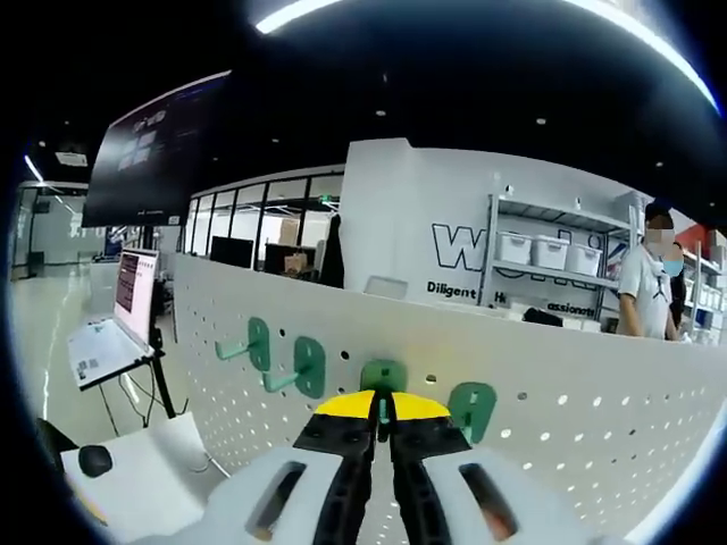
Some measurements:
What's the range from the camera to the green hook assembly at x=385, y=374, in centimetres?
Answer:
It's 12.2 cm away.
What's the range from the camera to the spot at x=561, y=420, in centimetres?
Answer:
It's 8.6 cm away.
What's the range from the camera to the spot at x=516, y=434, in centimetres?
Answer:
It's 9.6 cm away.
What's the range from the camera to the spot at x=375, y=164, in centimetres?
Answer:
It's 264.4 cm away.
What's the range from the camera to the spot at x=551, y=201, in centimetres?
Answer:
It's 203.9 cm away.
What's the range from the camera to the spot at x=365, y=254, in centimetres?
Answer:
It's 271.3 cm away.
